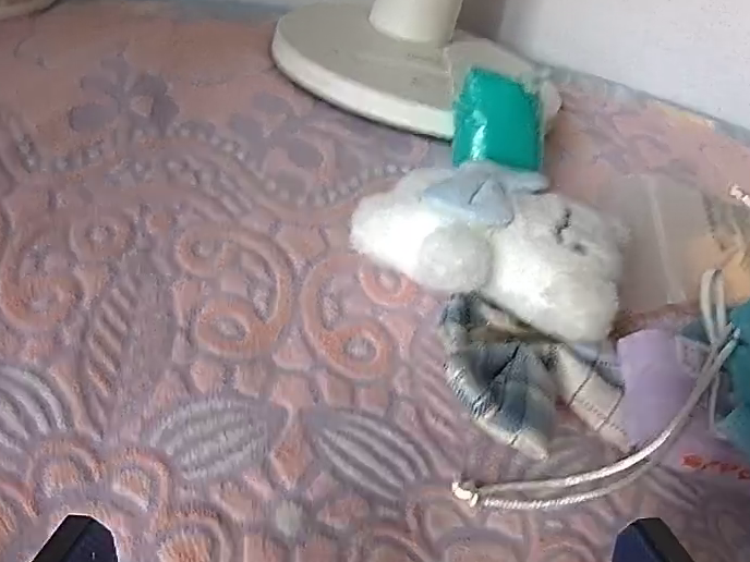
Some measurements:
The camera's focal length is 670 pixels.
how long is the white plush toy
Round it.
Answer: approx. 8 centimeters
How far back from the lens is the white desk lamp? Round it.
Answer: approx. 31 centimeters
